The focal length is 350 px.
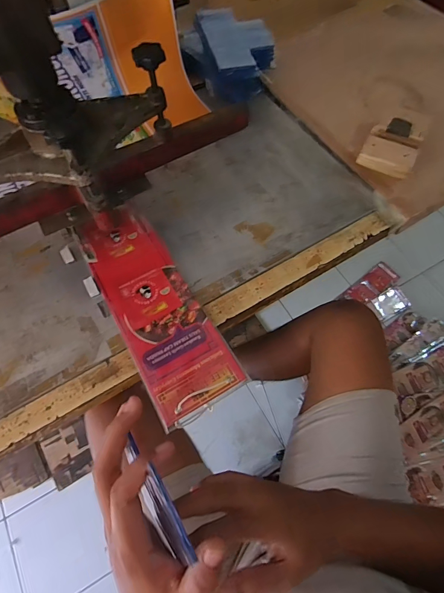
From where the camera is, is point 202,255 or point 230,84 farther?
point 230,84

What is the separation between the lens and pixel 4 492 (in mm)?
1163

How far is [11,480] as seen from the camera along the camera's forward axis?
1.176m

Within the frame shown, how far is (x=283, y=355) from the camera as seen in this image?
2.562ft

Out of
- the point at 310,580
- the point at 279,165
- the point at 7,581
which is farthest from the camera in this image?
the point at 7,581

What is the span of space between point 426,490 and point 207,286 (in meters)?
1.190

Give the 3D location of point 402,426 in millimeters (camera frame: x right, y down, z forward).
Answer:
(584, 420, 1115)

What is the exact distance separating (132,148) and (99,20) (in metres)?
0.245

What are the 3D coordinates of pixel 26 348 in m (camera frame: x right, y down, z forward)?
(-0.248, 0.065, 0.438)

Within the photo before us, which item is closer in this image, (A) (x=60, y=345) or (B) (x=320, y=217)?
(A) (x=60, y=345)

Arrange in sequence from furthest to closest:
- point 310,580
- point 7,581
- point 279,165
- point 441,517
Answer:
1. point 7,581
2. point 279,165
3. point 441,517
4. point 310,580

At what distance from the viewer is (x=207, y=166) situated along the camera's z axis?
1.875ft

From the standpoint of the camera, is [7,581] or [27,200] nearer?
[27,200]

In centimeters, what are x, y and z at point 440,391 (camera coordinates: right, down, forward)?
(72.2, 31.3, 114.3)

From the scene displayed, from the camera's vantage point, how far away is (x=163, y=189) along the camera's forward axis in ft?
1.775

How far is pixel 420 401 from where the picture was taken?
1106 millimetres

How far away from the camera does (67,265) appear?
0.486 metres

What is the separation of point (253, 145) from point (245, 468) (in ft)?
3.486

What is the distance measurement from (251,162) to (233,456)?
1017 mm

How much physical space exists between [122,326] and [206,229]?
0.603ft

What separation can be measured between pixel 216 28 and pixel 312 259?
44.1cm

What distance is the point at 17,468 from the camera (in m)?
1.187

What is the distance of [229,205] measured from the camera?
53.2 centimetres
